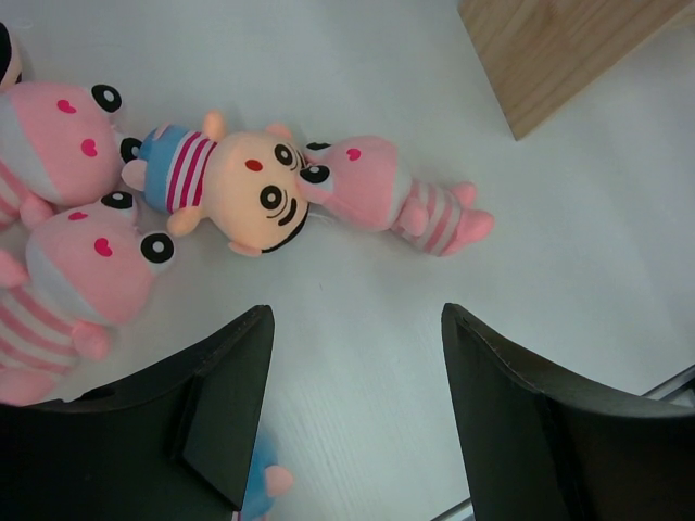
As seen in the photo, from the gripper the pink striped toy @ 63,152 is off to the left.
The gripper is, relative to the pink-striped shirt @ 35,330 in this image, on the right.
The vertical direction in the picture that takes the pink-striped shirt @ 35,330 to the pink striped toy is up.
